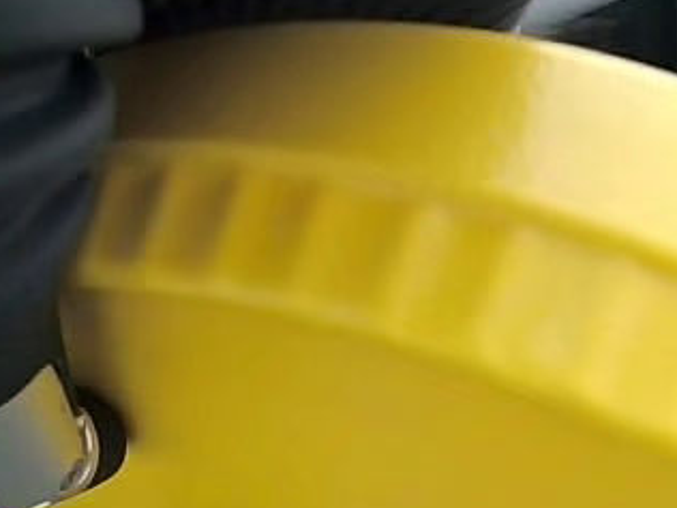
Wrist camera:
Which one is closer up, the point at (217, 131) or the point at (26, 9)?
the point at (26, 9)
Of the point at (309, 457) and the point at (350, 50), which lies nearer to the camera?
the point at (350, 50)
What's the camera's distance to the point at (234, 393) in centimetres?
10.2 centimetres
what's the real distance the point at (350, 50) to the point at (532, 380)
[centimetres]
4.1 centimetres
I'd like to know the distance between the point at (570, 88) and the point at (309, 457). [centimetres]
6.8 centimetres
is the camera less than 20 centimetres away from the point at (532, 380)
yes
